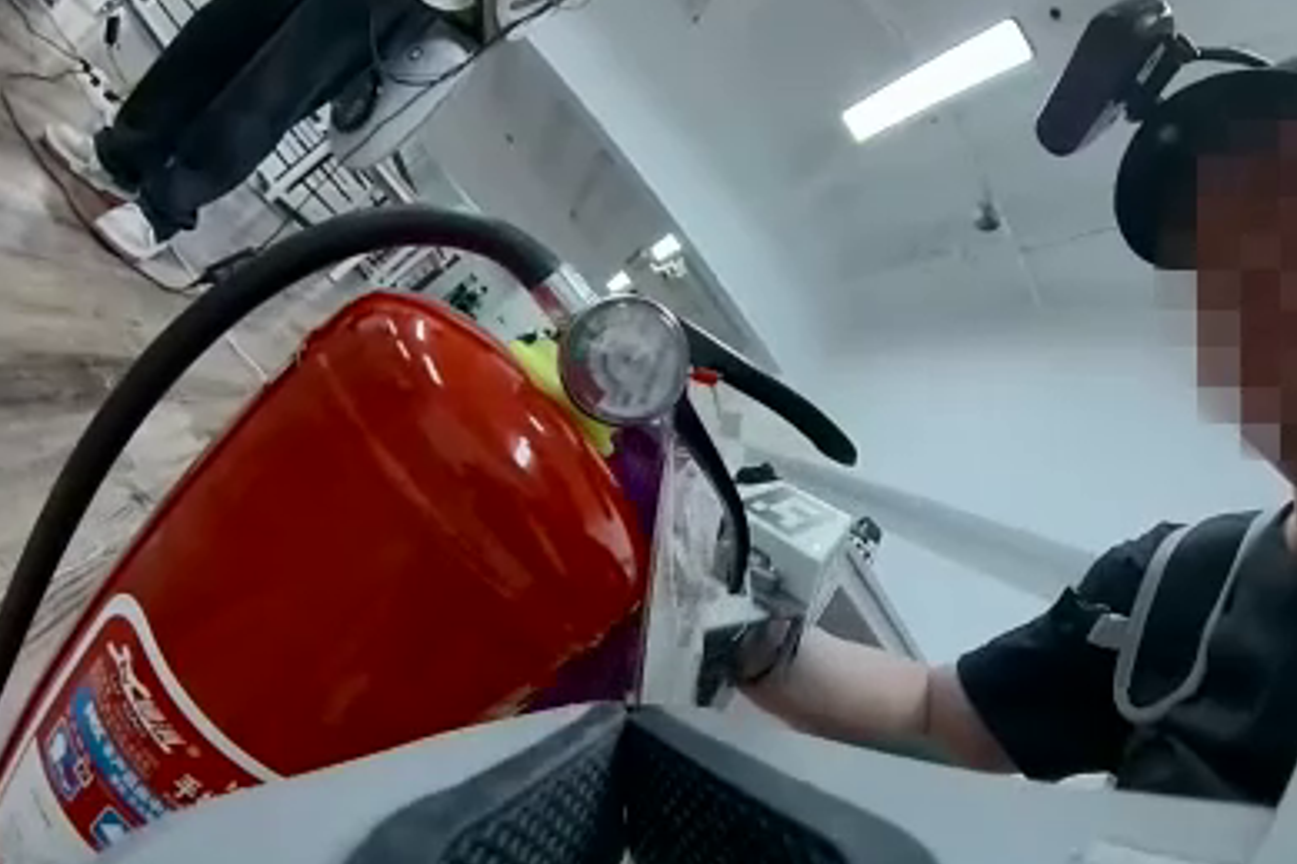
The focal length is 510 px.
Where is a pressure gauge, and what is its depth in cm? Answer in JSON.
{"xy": [621, 355], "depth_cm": 13.5}
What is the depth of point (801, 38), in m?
2.59
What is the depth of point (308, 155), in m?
2.64
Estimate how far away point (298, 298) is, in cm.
177.9
